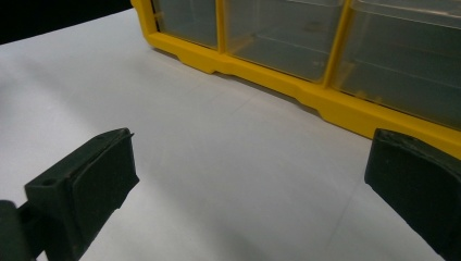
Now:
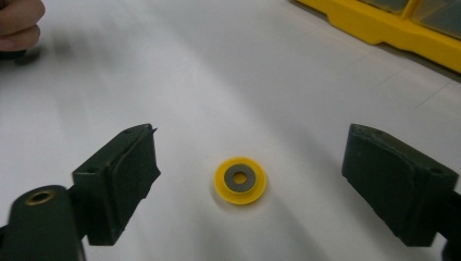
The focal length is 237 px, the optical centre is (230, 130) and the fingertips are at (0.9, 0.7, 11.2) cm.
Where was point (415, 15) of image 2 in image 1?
[228, 50]
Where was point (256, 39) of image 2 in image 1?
[118, 82]
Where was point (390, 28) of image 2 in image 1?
[213, 61]
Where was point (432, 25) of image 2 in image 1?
[239, 55]
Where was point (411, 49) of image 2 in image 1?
[232, 73]
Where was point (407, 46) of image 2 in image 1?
[228, 71]
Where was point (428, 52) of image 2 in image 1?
[241, 74]
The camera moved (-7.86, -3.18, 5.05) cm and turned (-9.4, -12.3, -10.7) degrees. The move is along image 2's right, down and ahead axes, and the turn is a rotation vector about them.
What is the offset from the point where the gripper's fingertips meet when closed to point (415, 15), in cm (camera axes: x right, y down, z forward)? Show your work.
Same point in image 1: (228, 50)
Lens distortion: small
With the camera's turn undone = (228, 50) rotated by (9.4, 12.3, 10.7) degrees = (302, 7)
Shift in x = 302 − 415 = -113 px
Pixels from centre = 302 − 230 = 72 px
Depth = (focal length × move right − pixels from centre × move ahead) / shift = (237 × (-7.86) − 72 × 5.05) / (-113) = (-1862.82 − 363.6) / (-113) = -2226.42 / (-113) = 19.7 cm
Right of the camera ≈ 15.6 cm
Down from the camera ≈ -9.6 cm
Offset = (right, down, depth) − fingertips = (15.6, -9.6, 19.7) − (0.9, 0.7, 11.2) = (14.7, -10.3, 8.5) cm
Between the fingers? no
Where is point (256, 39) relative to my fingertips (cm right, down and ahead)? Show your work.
Same point in image 1: (118, 82)
Lens distortion: small
With the camera's turn undone = (118, 82) rotated by (9.4, 12.3, 10.7) degrees = (185, 29)
Shift in x = 185 − 256 = -71 px
Pixels from centre = 185 − 230 = -45 px
Depth = (focal length × move right − pixels from centre × move ahead) / shift = (237 × (-7.86) − (-45) × 5.05) / (-71) = (-1862.82 − (-227.25)) / (-71) = -1635.57 / (-71) = 23.0 cm
Right of the camera = (x − centre x) × depth / focal length = (256 − 230) × 23.0 / 237 = 2.5 cm
Down from the camera = (y − centre y) × depth / focal length = (39 − 130) × 23.0 / 237 = -8.8 cm
Offset = (right, down, depth) − fingertips = (2.5, -8.8, 23.0) − (0.9, 0.7, 11.2) = (1.6, -9.5, 11.8) cm
Between the fingers? no
